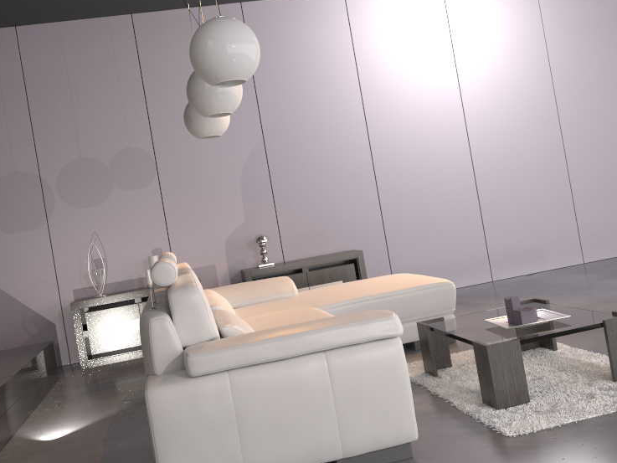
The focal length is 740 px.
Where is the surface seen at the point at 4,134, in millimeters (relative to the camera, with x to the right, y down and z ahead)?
(-2640, -845, 6470)

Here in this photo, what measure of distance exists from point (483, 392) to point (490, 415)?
183mm

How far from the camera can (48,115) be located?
654cm

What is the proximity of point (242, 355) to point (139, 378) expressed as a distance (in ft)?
9.61

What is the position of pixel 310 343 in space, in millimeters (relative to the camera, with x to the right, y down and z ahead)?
(6, 395, 2632)

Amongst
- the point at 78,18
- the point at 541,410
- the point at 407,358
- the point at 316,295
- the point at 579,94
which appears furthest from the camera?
the point at 579,94

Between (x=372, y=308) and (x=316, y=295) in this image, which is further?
(x=316, y=295)

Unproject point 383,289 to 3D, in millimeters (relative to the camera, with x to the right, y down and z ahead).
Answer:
(469, 358, 4618)

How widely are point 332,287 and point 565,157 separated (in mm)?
3479

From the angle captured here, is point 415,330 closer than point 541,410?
No

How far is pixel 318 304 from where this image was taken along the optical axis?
4517mm

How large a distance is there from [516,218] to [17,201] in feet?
15.3

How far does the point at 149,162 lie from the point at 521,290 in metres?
3.47

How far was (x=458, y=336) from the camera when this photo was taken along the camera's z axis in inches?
135

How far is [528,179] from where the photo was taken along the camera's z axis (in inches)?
289

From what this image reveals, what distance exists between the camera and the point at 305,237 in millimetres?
6934

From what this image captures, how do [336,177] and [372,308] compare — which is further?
[336,177]

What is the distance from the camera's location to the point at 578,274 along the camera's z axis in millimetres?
6767

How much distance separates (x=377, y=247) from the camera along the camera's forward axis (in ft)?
23.2

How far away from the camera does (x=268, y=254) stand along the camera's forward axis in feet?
22.5

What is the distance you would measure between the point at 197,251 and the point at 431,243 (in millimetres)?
2227

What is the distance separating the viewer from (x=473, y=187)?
23.7ft

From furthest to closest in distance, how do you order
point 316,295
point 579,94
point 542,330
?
point 579,94 → point 316,295 → point 542,330
